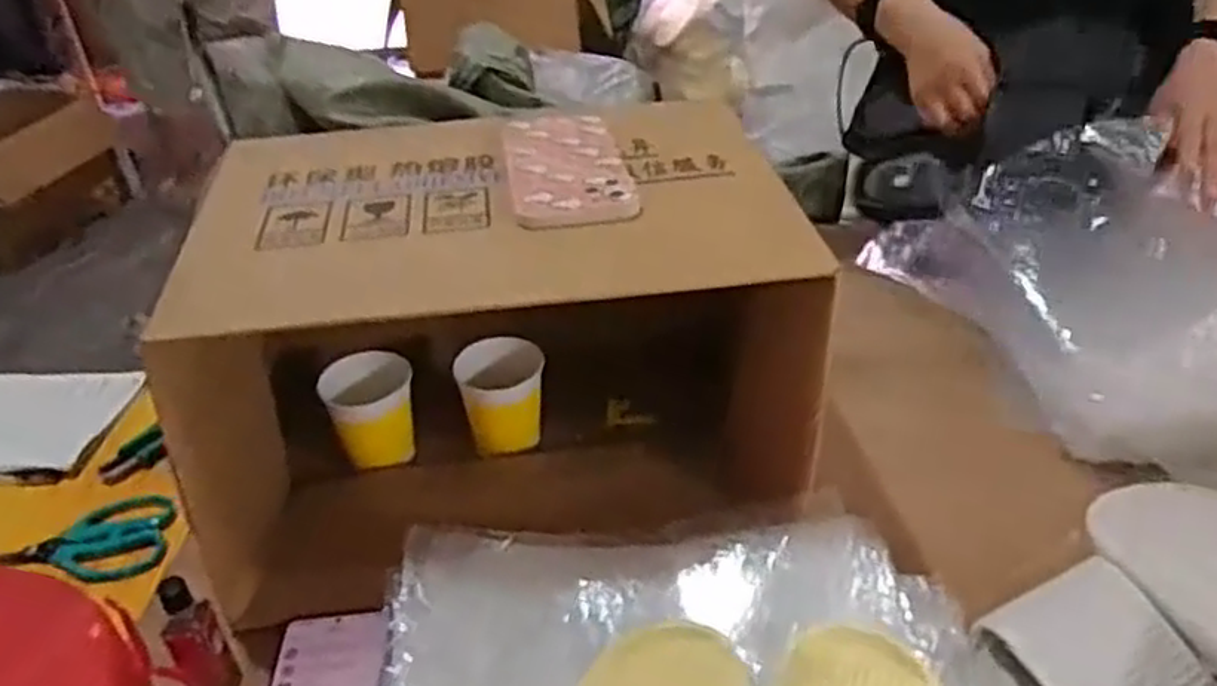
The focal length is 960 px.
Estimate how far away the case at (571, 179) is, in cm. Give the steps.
Opposite edges: (506, 183), (637, 184)
Physical size ~ 9.3 cm
Size in the image = sqrt((637 - 506)**2 + (184 - 183)**2) = 131 px
Depth = focal length * physical size / size in the image = 960 * 9.3 / 131 = 68.2 cm
